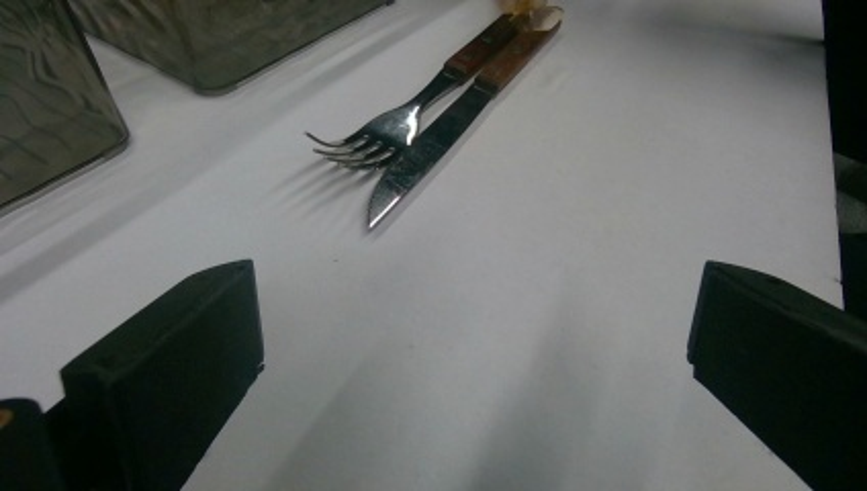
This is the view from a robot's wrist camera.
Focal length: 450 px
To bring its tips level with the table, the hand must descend 3 centimetres.
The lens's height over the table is 13 centimetres.
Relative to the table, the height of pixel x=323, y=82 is 0 centimetres.
